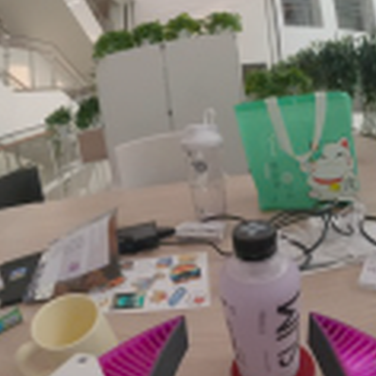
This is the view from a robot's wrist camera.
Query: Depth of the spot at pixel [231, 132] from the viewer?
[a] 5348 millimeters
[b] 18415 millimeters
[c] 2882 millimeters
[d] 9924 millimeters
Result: c
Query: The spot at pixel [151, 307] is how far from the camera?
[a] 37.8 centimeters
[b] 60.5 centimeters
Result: a
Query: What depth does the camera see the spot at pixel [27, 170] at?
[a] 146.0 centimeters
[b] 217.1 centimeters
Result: a
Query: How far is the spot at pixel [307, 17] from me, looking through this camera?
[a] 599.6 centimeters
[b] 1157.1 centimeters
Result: a
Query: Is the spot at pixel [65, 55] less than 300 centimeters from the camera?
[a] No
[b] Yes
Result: a
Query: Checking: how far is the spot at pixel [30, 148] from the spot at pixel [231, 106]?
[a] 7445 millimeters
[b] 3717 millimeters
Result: b
